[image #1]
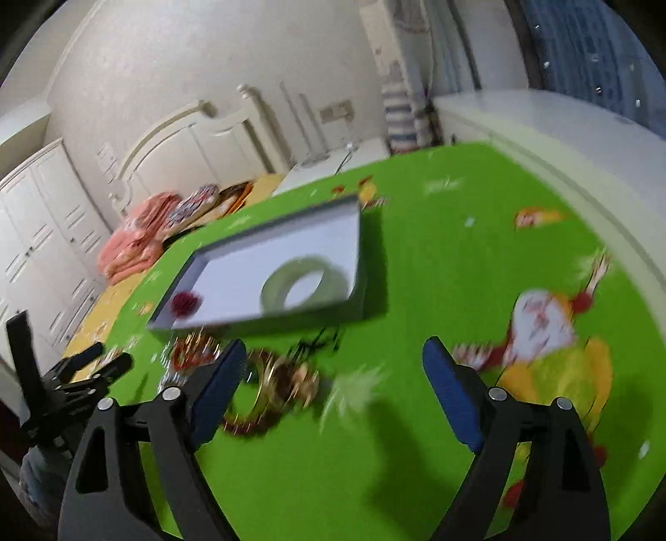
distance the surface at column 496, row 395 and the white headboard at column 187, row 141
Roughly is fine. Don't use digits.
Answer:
one hundred seventy-one centimetres
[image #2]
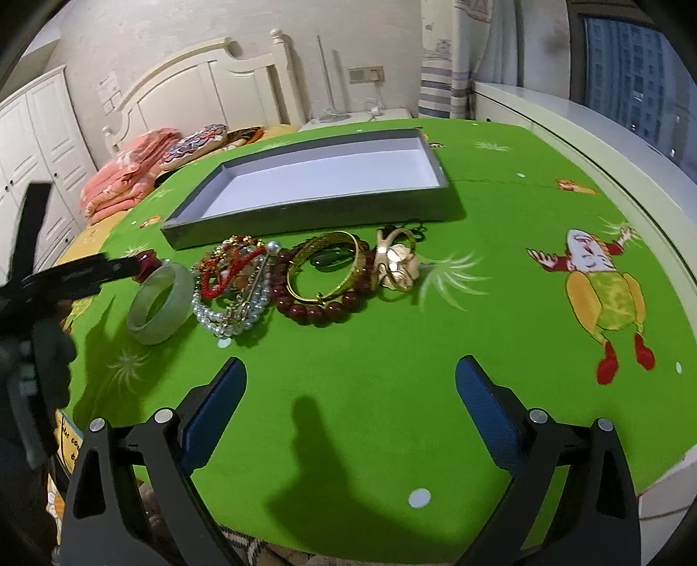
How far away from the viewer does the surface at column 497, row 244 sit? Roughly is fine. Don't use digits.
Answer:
eighteen centimetres
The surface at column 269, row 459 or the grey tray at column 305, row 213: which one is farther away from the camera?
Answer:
the grey tray at column 305, row 213
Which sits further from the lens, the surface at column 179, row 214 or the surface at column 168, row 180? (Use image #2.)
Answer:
the surface at column 168, row 180
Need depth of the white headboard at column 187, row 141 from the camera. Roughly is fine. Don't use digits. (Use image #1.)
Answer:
one hundred twenty-one centimetres
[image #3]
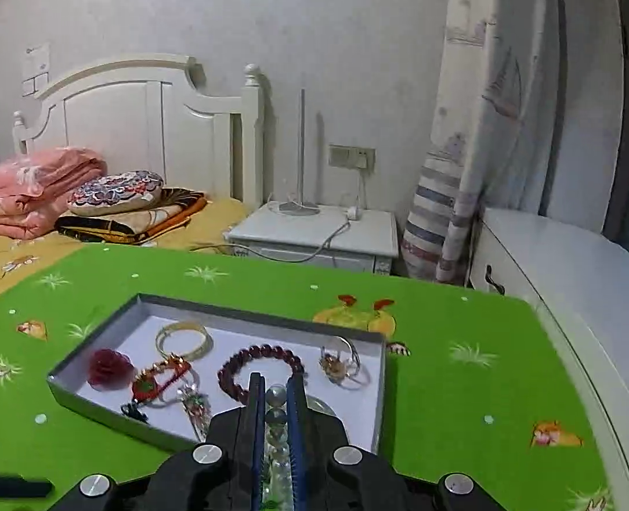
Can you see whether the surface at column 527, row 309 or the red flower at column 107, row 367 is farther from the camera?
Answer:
the surface at column 527, row 309
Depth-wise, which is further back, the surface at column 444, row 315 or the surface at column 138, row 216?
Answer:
the surface at column 138, row 216
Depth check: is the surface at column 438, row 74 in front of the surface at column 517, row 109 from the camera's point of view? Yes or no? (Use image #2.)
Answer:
no
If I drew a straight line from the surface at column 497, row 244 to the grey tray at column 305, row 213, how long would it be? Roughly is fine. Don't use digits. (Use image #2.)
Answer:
sixteen centimetres
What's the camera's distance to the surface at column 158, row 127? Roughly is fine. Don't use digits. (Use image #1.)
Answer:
one hundred twelve centimetres
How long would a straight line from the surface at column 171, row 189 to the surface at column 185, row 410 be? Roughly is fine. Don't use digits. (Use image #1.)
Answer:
one hundred eighty-five centimetres
